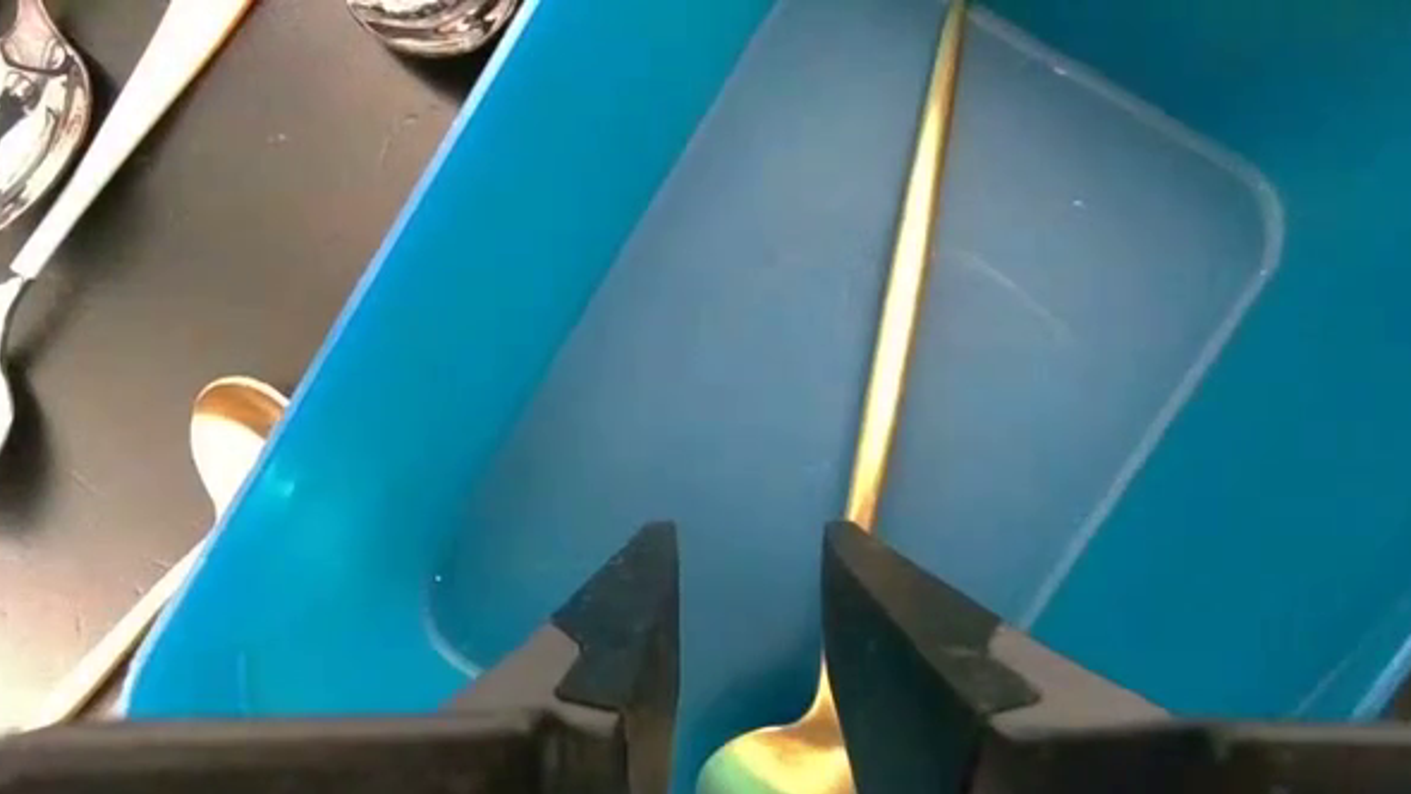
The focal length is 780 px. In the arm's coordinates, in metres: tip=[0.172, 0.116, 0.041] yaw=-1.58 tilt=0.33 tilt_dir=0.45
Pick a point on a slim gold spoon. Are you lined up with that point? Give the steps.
Slim gold spoon: at (878, 407)
Where the gripper would land: (771, 505)
Error right in the picture ≈ 0.021 m
Error up in the picture ≈ 0.020 m
Picture right, in the arm's axes = (cos(yaw), sin(yaw)) = (cos(-1.58), sin(-1.58)) = (-0.009, -1.000)
Picture up, in the arm's axes = (-sin(yaw), cos(yaw)) = (1.000, -0.009)
Move = error right × picture right + error up × picture up = 0.021 × (-0.009, -1.000) + 0.020 × (1.000, -0.009) = (0.020, -0.021) m
Goal = tip + move = (0.172, 0.116) + (0.020, -0.021) = (0.192, 0.095) m
Length of the move = √(0.020² + (-0.021)²) = 0.029 m
Lined up (within 0.02 m)? 0.029 ≥ 0.02, so no
